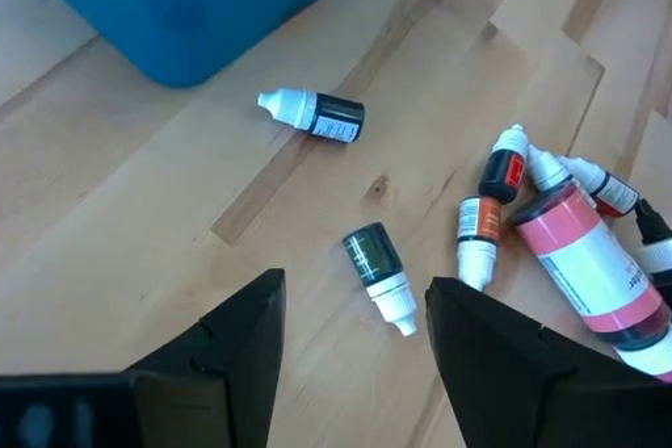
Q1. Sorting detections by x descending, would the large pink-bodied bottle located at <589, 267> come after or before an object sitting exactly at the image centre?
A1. before

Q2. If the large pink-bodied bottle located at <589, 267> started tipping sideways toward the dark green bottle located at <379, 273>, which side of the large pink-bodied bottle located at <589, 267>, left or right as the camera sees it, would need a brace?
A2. left

